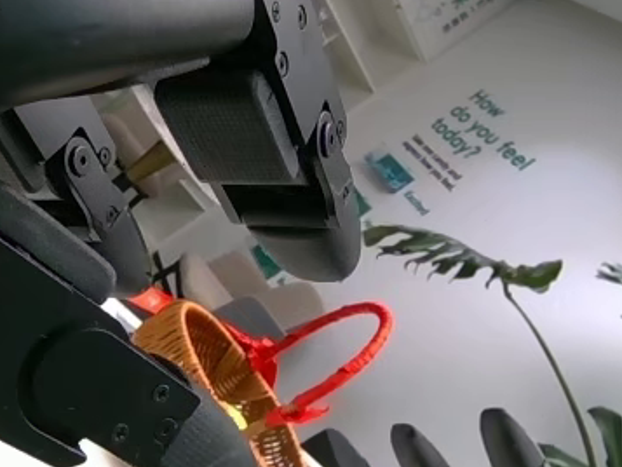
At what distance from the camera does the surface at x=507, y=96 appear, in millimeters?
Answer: 3742 mm
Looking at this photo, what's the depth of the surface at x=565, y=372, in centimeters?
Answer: 281 cm
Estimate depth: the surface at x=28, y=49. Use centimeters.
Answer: 6 cm
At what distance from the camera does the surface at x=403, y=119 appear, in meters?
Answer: 3.99 m
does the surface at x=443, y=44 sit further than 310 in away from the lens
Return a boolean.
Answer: False
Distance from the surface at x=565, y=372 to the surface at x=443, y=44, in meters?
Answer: 2.23 m
